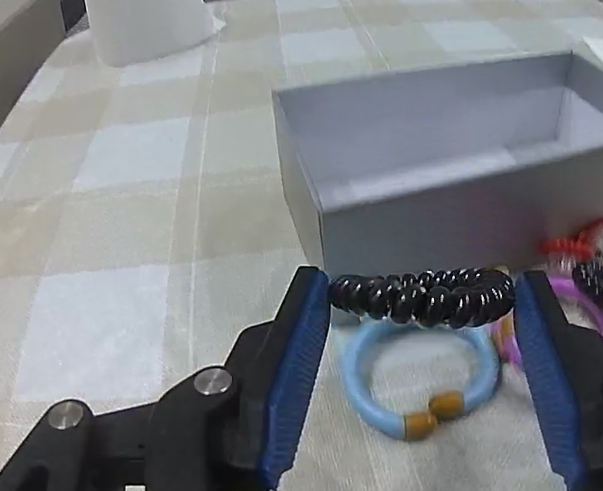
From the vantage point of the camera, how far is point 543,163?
17.9 cm

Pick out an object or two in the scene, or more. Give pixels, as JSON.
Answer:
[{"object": "blue bracelet", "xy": [422, 374]}]

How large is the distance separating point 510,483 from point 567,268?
0.332 feet

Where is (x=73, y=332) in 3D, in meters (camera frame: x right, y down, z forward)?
(-0.107, 0.043, 0.220)

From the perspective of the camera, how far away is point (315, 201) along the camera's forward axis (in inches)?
6.83

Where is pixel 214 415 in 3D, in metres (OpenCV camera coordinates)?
(-0.015, 0.028, 0.080)

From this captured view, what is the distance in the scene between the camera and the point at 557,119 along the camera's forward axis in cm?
28.6

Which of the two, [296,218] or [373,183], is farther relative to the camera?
[373,183]

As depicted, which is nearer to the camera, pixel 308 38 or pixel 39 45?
pixel 308 38

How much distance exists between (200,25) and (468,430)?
1.437 feet

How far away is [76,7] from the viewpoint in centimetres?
119.7

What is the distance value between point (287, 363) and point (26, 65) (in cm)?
55.4

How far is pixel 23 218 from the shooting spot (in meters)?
0.283

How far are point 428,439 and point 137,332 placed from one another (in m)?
0.129

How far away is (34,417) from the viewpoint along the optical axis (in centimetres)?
18.6

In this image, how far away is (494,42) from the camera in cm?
42.5

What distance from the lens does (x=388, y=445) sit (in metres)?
0.170

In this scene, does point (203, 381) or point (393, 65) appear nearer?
point (203, 381)
